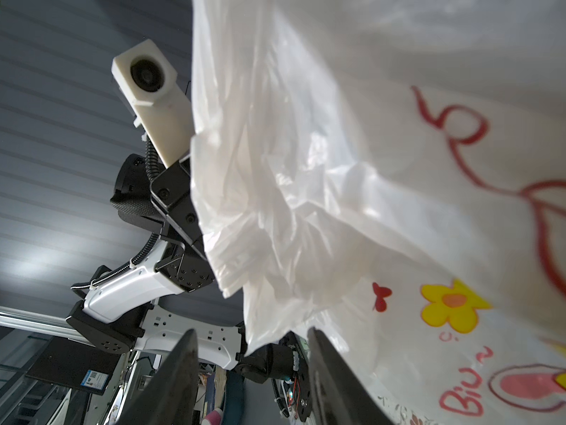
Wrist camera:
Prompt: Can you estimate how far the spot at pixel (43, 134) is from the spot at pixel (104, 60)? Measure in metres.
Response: 0.259

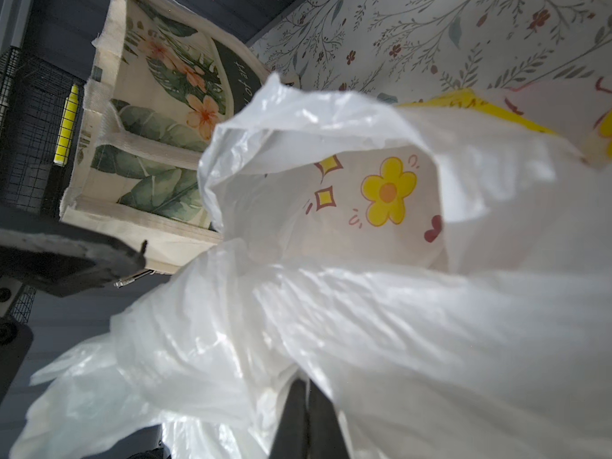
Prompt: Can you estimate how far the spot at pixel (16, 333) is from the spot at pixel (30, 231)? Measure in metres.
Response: 0.071

